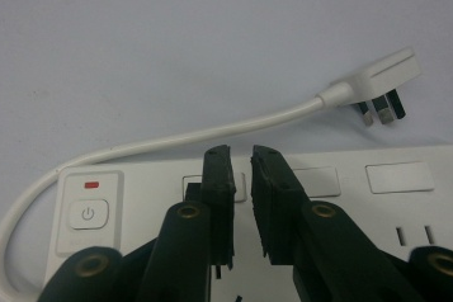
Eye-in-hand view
If this camera image were flipped horizontally twice, which side of the power button at x=89, y=211 would the plug be on: left or right? -> right
In the picture, is moving to the plug from the centre a move towards or away from the right edge? -> towards
If someone viewed this photo upside down, would the plug look lower than the power button at x=89, y=211 to them? -> yes
If we want the power strip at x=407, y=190 and the power button at x=89, y=211 less likely to touch, which way should the power button at x=89, y=211 be nudged sideways in the picture, right or left? -> left
If the power strip were nudged toward the picture's centre line, which way would it travel, left or right? -> left
